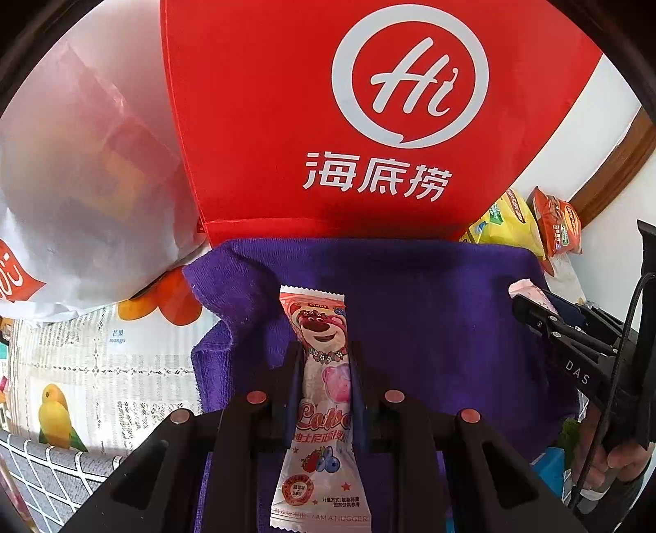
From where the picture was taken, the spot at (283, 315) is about 0.177 metres away.
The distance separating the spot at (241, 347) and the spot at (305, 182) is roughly 0.101 metres.
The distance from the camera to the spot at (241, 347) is 0.135 metres.
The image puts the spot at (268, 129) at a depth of 0.102 metres.
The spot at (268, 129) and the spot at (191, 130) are 0.037 metres apart.
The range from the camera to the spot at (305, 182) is 0.137 metres.
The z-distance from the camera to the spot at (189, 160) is 0.105 metres.
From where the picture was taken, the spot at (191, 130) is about 0.090 metres away.
